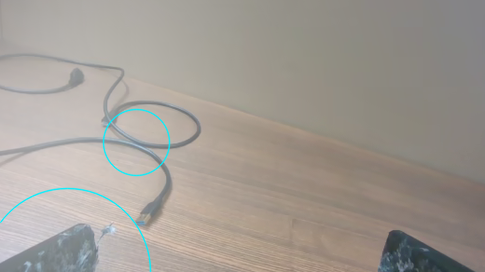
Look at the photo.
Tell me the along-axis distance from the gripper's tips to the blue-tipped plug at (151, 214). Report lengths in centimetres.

18.1 cm.

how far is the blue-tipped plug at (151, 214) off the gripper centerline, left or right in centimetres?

Left 9.8 cm.

